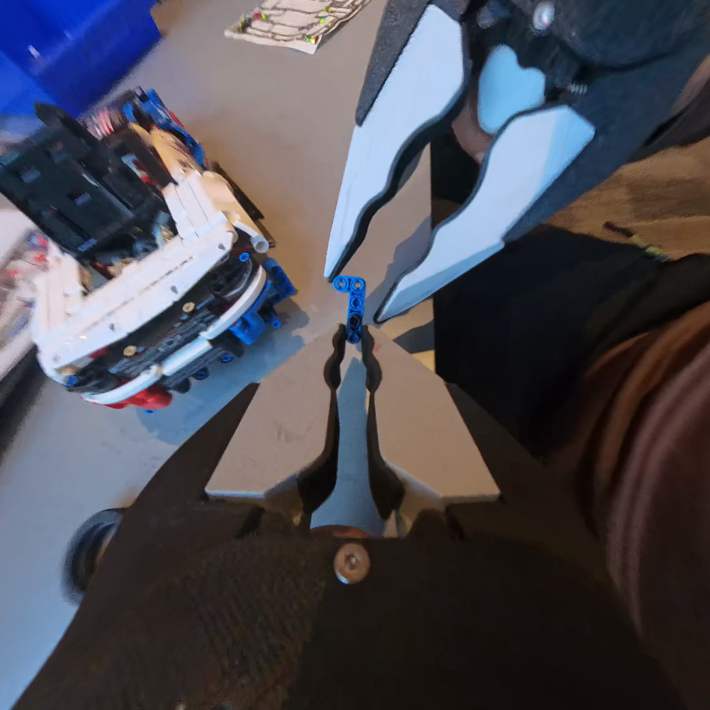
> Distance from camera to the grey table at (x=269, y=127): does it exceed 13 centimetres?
yes
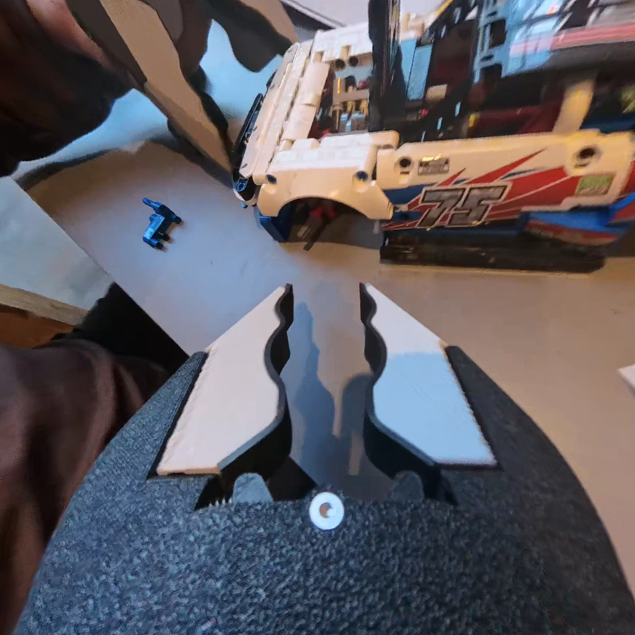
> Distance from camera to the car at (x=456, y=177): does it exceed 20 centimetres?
no
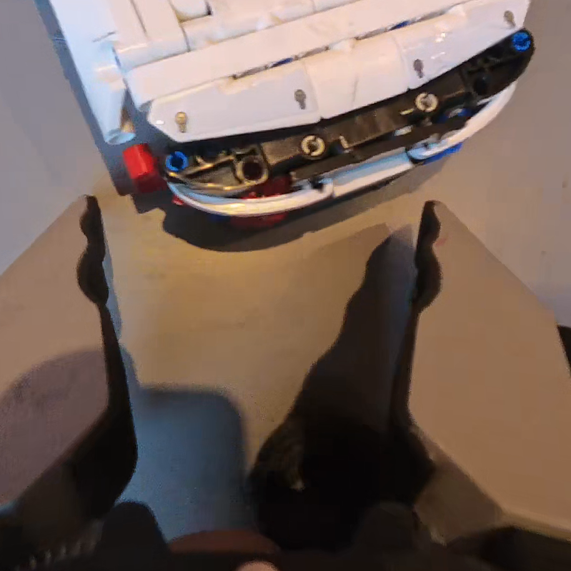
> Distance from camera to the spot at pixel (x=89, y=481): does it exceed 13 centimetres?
no
